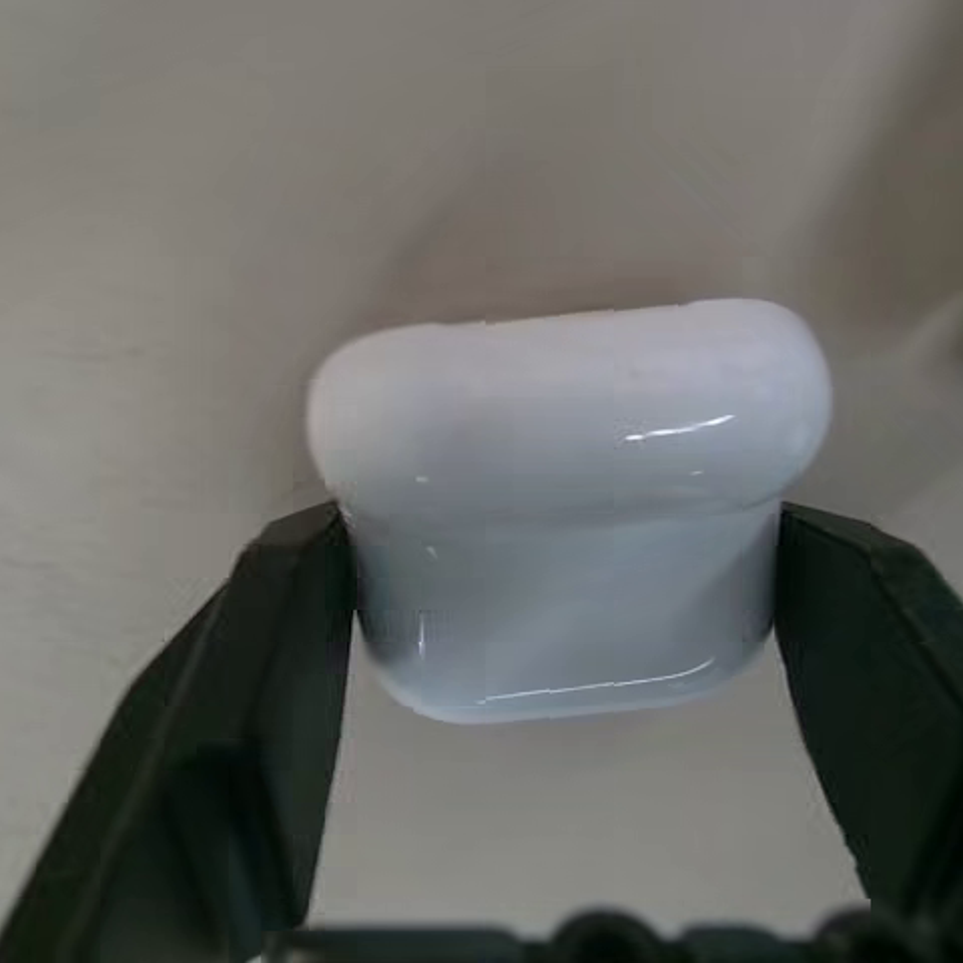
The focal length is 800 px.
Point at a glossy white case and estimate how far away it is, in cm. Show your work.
Location: (558, 486)
Edges: (351, 532), (779, 496)
Size in pixels = sqrt((779 - 351)**2 + (532 - 496)**2) = 430 px
Physical size ~ 4.5 cm
Depth = focal length * physical size / size in pixels = 800 * 4.5 / 430 = 8.4 cm
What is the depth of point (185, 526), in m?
0.089
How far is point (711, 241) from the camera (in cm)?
8.1
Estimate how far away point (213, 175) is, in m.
0.080
